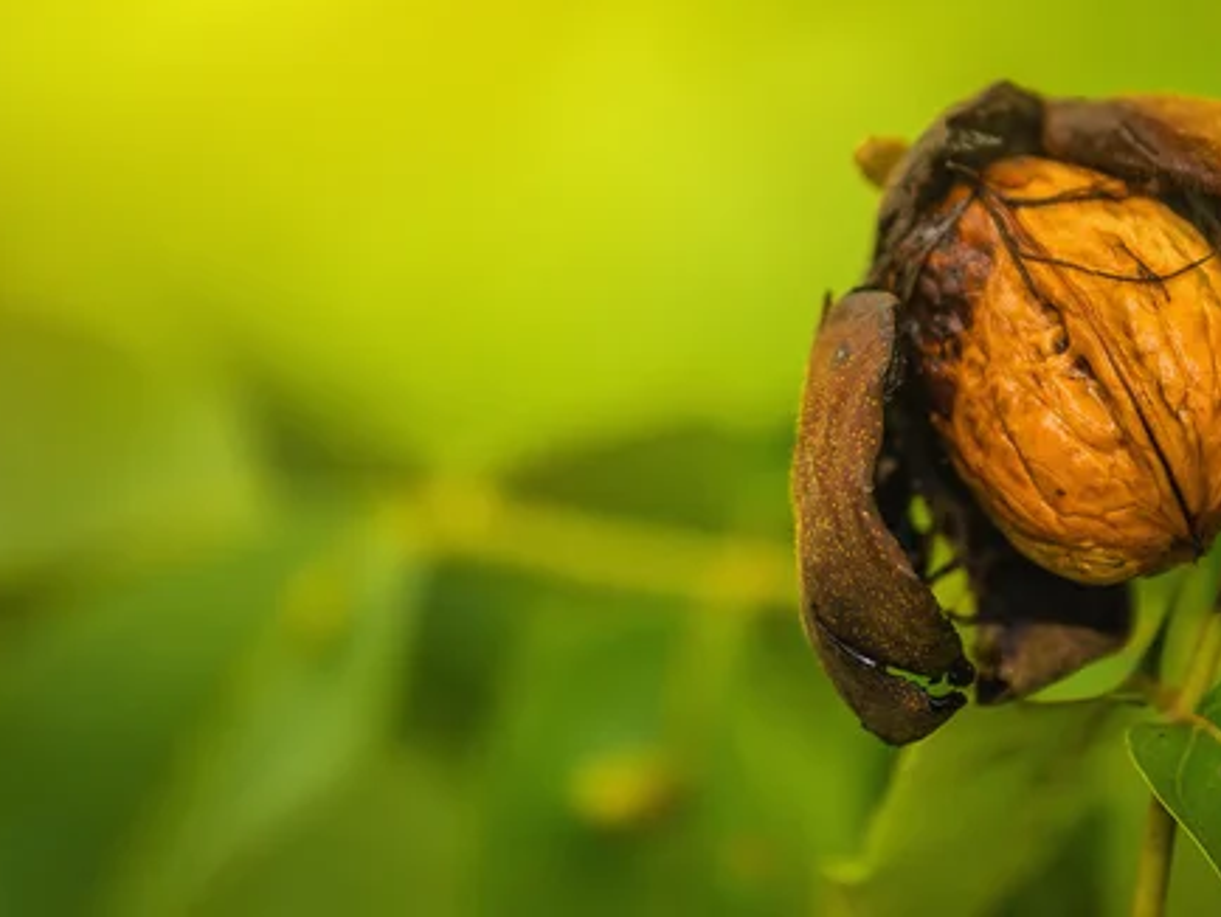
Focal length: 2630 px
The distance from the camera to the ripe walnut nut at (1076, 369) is 0.24 m.
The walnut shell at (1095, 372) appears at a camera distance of 0.24 m.
